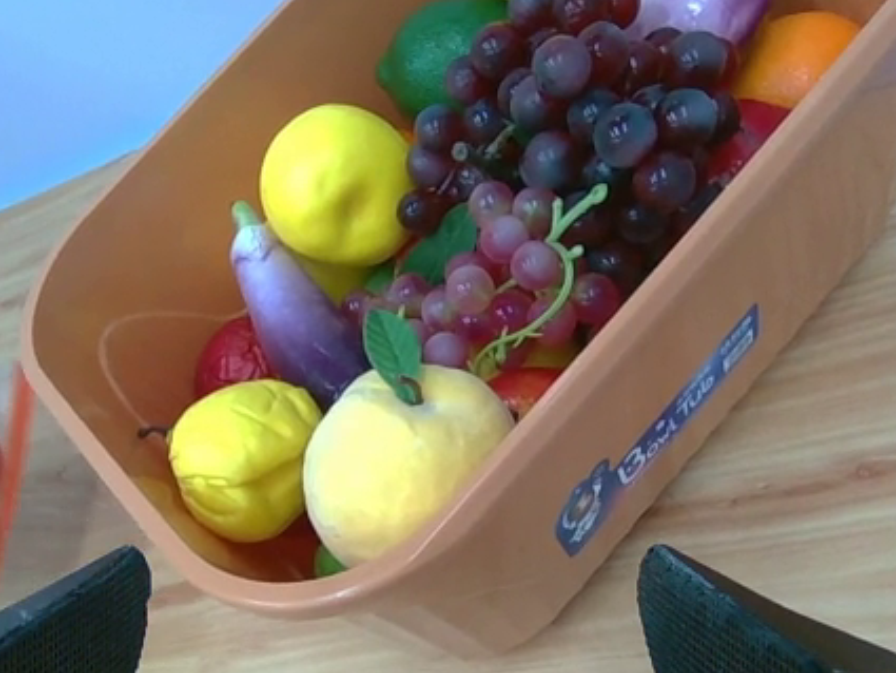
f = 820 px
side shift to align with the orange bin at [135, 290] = left 13 cm
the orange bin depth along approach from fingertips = 25 cm
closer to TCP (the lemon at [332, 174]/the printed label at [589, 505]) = the printed label
